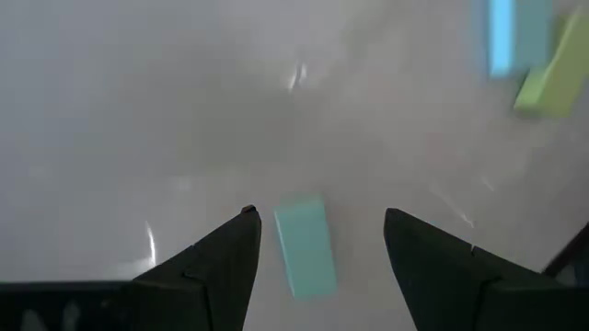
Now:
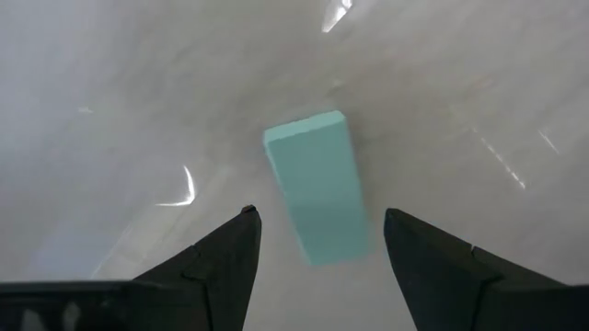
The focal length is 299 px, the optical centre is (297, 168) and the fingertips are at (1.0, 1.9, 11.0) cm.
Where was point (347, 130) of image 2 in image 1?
[323, 209]
